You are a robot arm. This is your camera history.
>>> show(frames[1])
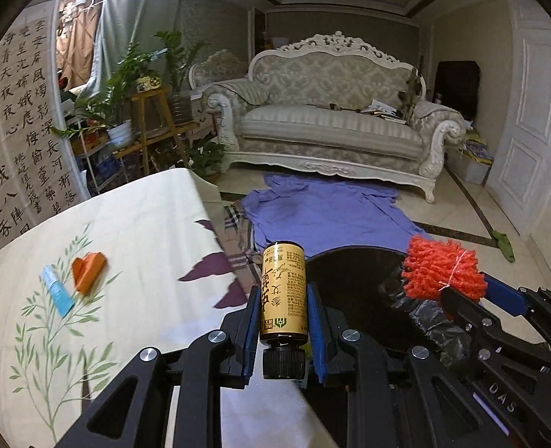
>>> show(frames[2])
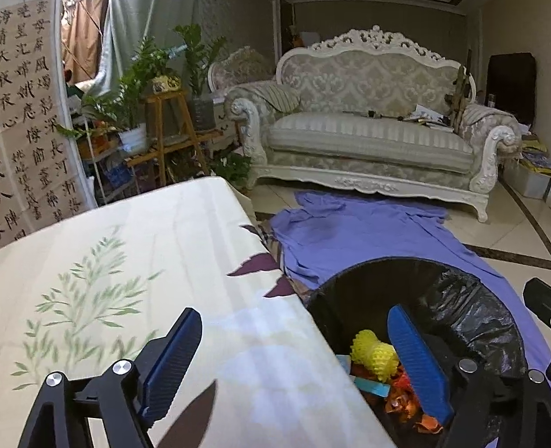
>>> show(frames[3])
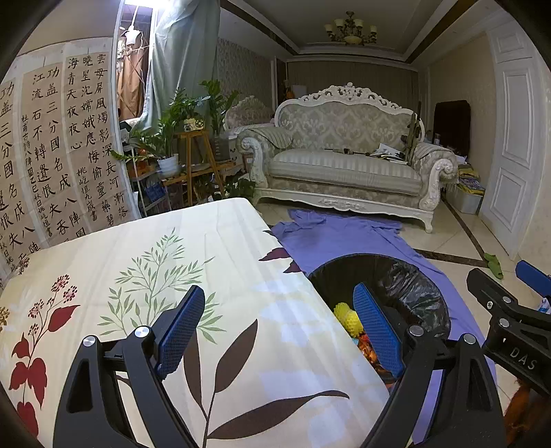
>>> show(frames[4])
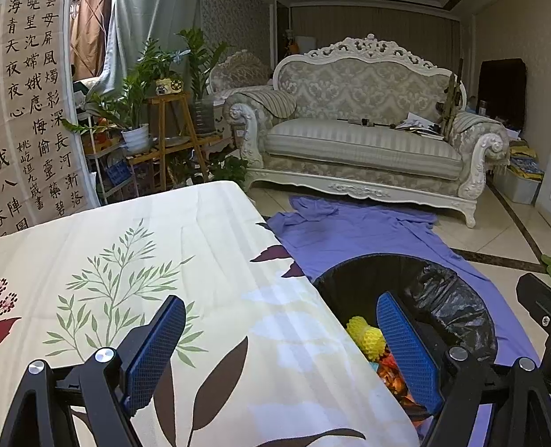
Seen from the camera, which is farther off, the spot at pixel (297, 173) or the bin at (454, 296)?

The spot at pixel (297, 173) sits farther back.

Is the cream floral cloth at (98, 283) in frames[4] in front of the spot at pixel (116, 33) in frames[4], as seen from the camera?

Yes

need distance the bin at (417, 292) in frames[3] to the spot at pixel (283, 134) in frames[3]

2.010 metres

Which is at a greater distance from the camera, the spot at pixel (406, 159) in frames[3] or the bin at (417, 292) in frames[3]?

That would be the spot at pixel (406, 159) in frames[3].

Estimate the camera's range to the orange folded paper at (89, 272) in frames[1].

Estimated at 0.171 metres.

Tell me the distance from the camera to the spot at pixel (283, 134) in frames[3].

That's 2.001 metres.

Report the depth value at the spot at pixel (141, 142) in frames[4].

Estimated at 1.262 metres.

